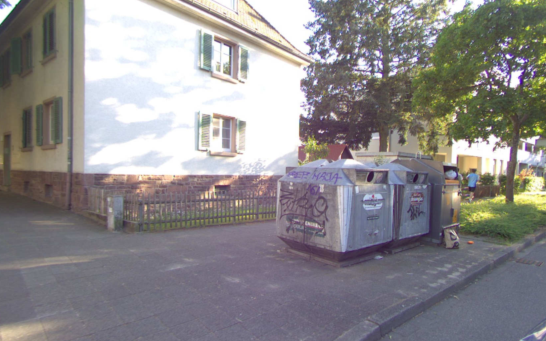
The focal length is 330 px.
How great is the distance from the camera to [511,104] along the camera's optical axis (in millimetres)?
11569

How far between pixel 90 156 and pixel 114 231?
9.96ft

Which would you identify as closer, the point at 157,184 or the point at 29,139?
the point at 157,184

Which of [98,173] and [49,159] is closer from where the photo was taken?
[98,173]

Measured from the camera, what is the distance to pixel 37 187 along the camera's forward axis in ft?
37.1

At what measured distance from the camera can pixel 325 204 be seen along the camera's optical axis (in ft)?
16.5

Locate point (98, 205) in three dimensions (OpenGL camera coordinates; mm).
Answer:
(-4489, -864, -8345)

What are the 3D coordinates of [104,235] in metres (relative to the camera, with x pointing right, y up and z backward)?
(-3.35, -1.25, -6.47)

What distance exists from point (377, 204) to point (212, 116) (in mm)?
10671

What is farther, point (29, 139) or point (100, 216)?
point (29, 139)

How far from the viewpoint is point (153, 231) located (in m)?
7.00

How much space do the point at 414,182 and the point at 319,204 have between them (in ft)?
7.35

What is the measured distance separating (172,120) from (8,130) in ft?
28.9

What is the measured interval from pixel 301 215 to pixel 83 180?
648cm

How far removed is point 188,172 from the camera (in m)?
11.3

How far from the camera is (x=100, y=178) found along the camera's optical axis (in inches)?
356

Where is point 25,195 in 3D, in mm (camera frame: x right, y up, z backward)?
(-9305, -907, -12151)

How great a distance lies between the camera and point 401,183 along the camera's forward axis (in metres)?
5.86

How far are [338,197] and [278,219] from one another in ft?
4.53

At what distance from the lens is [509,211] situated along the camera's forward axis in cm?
924

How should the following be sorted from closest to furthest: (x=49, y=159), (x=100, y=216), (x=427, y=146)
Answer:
(x=100, y=216) → (x=49, y=159) → (x=427, y=146)

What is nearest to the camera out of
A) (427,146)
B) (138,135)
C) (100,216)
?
(100,216)

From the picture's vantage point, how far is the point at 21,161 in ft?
42.0
